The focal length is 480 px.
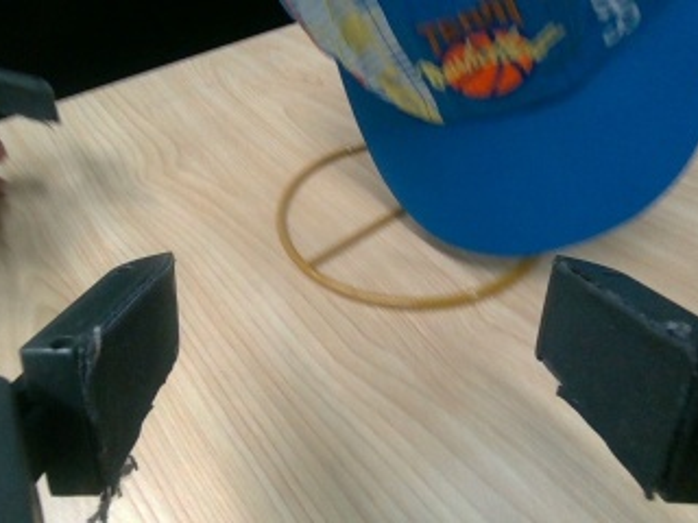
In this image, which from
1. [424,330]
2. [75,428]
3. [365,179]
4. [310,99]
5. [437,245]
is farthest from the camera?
[310,99]

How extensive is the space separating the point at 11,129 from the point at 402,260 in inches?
14.92

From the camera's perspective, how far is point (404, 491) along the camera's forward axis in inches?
7.04

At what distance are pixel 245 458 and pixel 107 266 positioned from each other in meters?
0.152

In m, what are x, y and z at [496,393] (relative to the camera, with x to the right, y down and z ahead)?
(0.062, 0.056, 0.207)

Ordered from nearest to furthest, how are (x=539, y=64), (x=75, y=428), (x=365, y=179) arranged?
(x=75, y=428)
(x=539, y=64)
(x=365, y=179)

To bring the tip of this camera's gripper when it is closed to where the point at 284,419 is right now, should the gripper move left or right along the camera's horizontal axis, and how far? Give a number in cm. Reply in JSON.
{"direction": "left", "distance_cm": 2.7}

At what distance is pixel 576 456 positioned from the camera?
18.8cm

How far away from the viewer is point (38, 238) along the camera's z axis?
29.2 cm

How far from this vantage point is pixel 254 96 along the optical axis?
427 millimetres

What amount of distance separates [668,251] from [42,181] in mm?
411

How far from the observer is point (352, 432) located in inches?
7.70

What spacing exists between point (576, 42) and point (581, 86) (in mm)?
21

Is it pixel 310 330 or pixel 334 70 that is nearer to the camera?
pixel 310 330

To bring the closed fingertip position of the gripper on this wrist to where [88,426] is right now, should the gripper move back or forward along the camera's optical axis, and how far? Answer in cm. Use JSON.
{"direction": "back", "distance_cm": 4.9}

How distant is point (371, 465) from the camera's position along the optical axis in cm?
18.6

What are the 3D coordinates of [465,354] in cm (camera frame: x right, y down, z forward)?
(5.3, 4.2, 22.2)

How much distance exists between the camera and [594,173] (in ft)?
0.689

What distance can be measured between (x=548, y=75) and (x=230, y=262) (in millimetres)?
182

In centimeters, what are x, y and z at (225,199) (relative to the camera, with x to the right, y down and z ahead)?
(-8.4, -4.2, 31.5)

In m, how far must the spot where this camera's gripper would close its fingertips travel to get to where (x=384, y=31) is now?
0.111

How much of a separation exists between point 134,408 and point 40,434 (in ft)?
0.050

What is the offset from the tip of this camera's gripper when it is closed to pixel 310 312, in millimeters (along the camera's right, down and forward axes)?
(-20, 20, 129)

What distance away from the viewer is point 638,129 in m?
0.201

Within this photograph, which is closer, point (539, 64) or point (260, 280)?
point (539, 64)

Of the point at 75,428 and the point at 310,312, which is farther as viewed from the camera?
the point at 310,312

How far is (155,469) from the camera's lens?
0.184m
